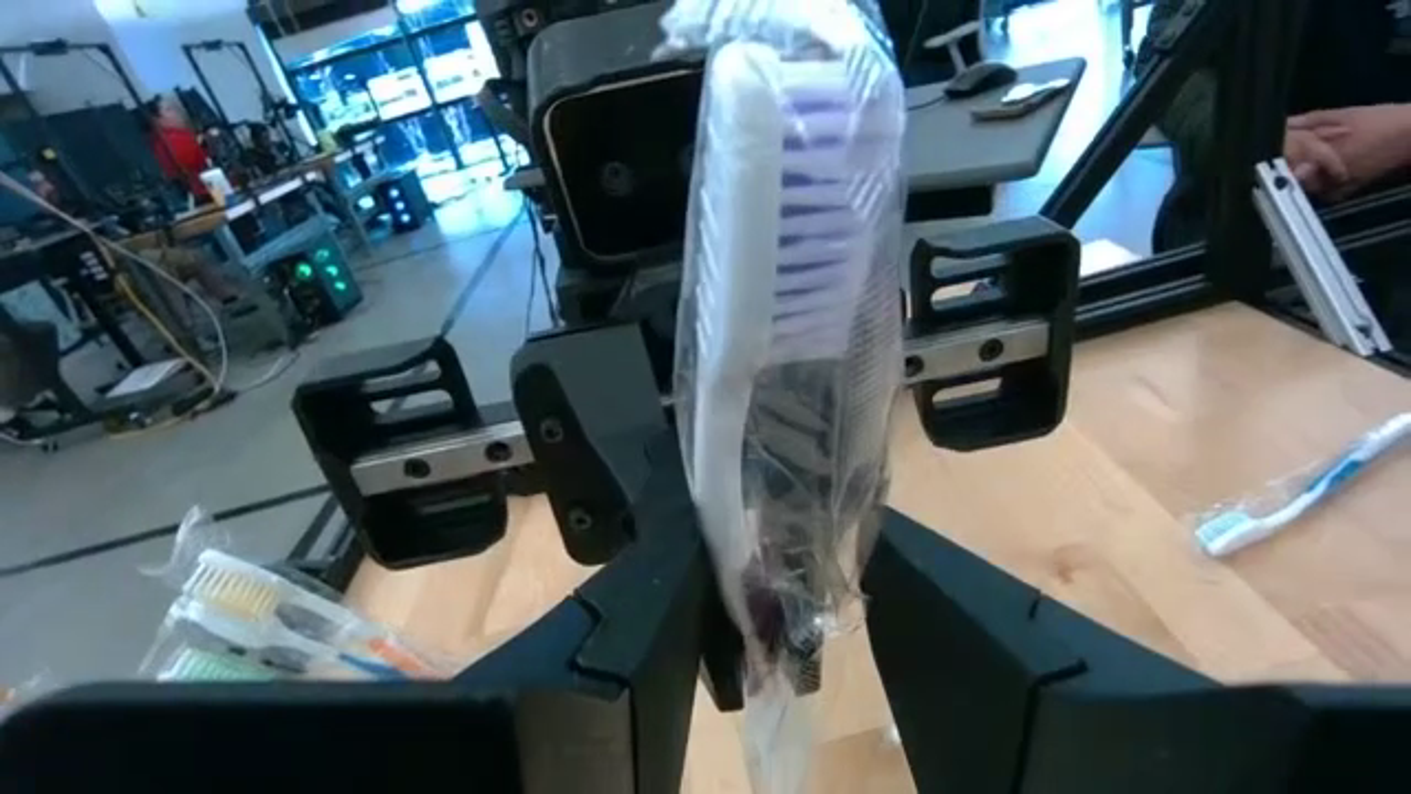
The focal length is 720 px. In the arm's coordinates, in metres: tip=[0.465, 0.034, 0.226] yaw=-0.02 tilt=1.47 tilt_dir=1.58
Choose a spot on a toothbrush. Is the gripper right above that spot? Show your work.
Toothbrush: pixel (1231, 530)
Where the gripper would land: below the picture
Gap right in the picture ≈ 0.203 m
Gap up in the picture ≈ 0.206 m
Picture right, in the arm's axes = (cos(yaw), sin(yaw)) = (cos(-0.02), sin(-0.02)) = (1.000, -0.020)
Picture up, in the arm's axes = (-sin(yaw), cos(yaw)) = (0.020, 1.000)
Move = gap right · picture right + gap up · picture up = 0.203 · (1.000, -0.020) + 0.206 · (0.020, 1.000) = (0.207, 0.202) m
New position = tip + move = (0.465, 0.034) + (0.207, 0.202) = (0.672, 0.236) m
Distance to move = √(0.207² + 0.202²) = 0.289 m
Lined up (within 0.02 m)? 0.289 ≥ 0.02, so no
